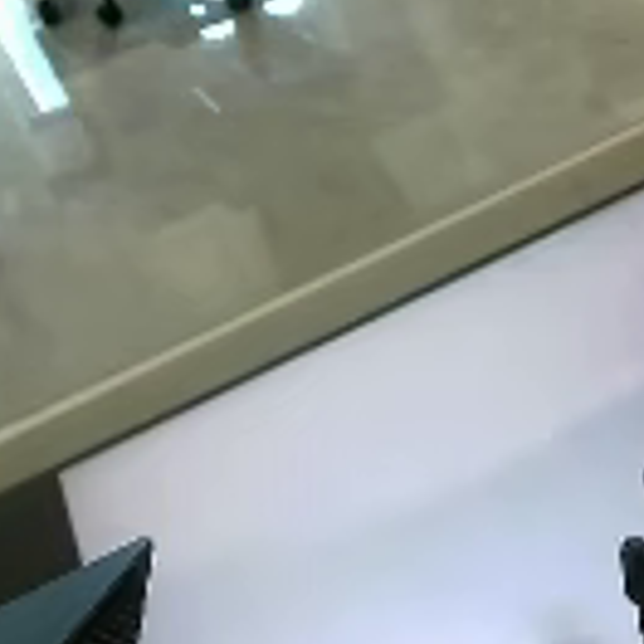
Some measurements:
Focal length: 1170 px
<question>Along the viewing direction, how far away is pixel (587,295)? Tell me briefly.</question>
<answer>In this image, the depth of pixel (587,295) is roughly 0.846 m.</answer>
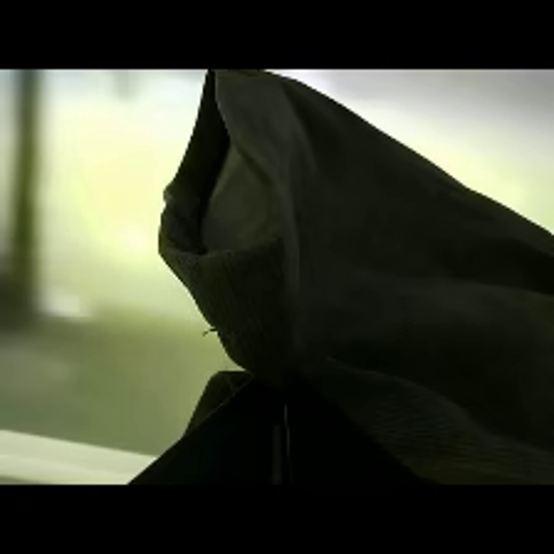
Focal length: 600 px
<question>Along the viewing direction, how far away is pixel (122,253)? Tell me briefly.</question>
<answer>In this image, the depth of pixel (122,253) is roughly 0.359 m.</answer>
